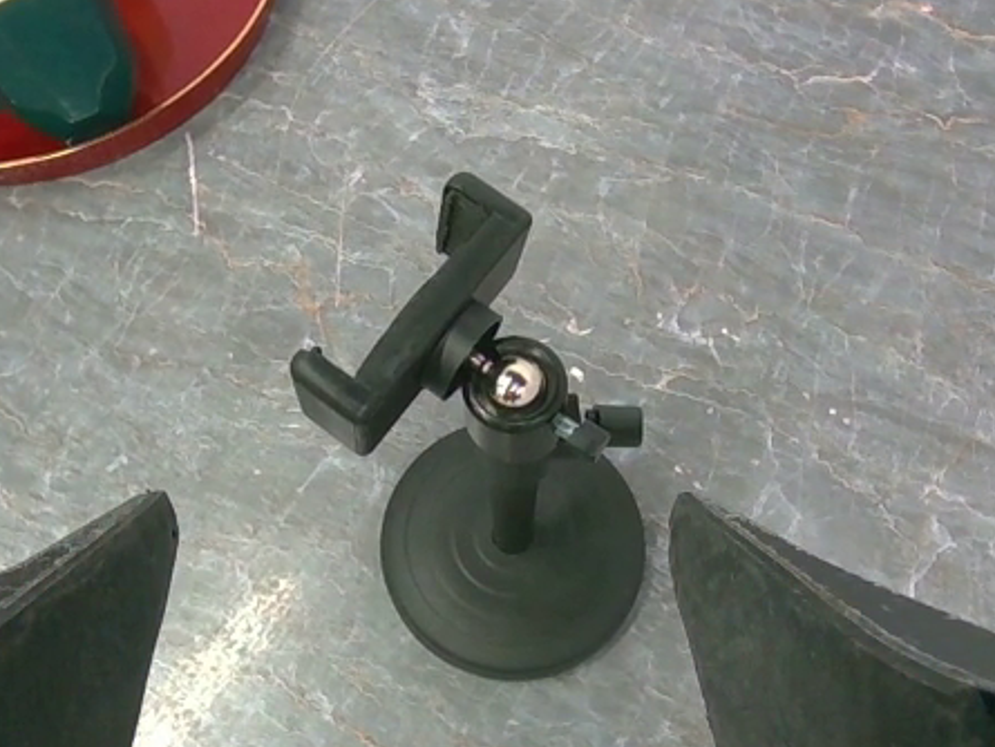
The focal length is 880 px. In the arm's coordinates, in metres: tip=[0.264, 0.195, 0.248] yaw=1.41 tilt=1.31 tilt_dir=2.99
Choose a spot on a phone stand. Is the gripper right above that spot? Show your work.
Phone stand: pixel (513, 531)
Where the gripper would land: (460, 690)
Gap right in the image ≈ 0.023 m
Gap up in the image ≈ 0.052 m
Image right, in the arm's axes = (cos(yaw), sin(yaw)) = (cos(1.41), sin(1.41)) = (0.160, 0.987)
Image up, in the arm's axes = (-sin(yaw), cos(yaw)) = (-0.987, 0.160)
Move = gap right × image right + gap up × image up = 0.023 × (0.160, 0.987) + 0.052 × (-0.987, 0.160) = (-0.048, 0.031) m
New position = tip + move = (0.264, 0.195) + (-0.048, 0.031) = (0.216, 0.226) m
Length of the move = √((-0.048)² + 0.031²) = 0.057 m
Lined up (within 0.02 m)? 0.057 ≥ 0.02, so no
